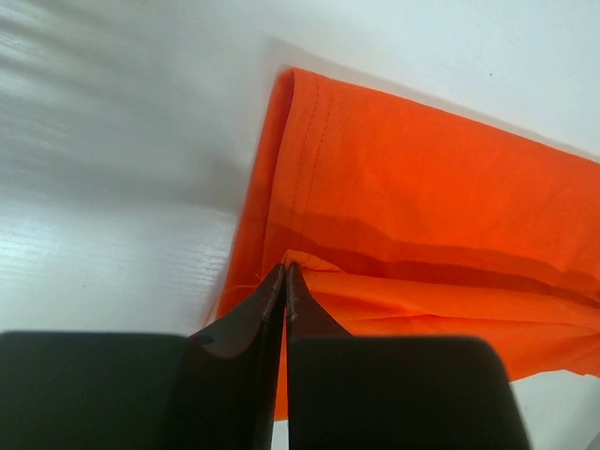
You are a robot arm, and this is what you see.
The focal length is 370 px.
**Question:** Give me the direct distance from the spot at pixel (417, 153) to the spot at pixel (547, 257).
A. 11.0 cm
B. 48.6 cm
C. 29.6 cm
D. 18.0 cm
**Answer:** D

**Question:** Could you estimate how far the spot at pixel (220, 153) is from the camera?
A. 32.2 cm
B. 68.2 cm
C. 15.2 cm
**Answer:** C

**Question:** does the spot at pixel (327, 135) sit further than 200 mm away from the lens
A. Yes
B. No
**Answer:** B

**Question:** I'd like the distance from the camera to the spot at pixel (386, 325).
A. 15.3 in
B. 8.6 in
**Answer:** B

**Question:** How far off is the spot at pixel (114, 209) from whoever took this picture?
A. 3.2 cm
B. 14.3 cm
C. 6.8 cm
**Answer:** B

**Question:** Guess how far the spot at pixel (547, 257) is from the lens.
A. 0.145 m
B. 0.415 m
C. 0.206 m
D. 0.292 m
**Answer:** D

